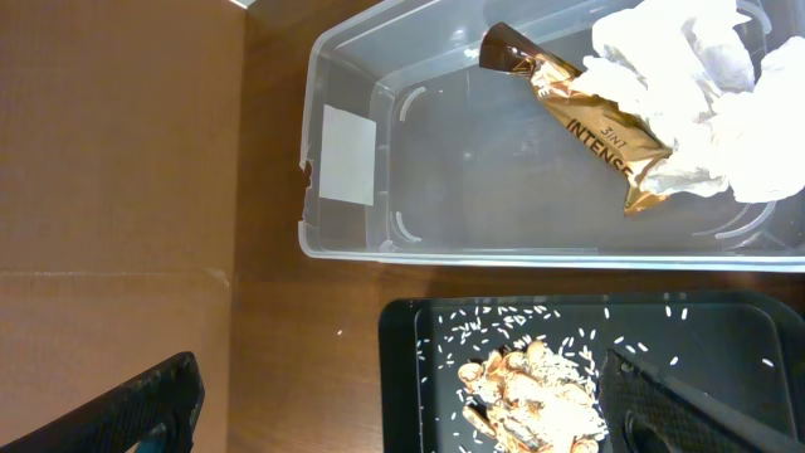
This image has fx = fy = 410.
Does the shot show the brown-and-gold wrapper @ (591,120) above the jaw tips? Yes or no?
Yes.
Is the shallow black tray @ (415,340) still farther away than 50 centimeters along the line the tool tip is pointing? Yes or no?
No.
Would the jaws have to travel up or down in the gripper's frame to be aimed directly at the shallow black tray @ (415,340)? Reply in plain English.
In the gripper frame, the vertical direction toward the shallow black tray @ (415,340) is down.
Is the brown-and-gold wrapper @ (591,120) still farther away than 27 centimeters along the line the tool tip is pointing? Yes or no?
No.
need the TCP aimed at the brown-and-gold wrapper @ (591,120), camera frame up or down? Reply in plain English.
Head up to aim at the brown-and-gold wrapper @ (591,120).
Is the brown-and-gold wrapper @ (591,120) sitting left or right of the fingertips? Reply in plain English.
Hmm, right.
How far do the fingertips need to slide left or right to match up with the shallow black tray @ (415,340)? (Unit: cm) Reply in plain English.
Estimate: 1.1 centimeters right.
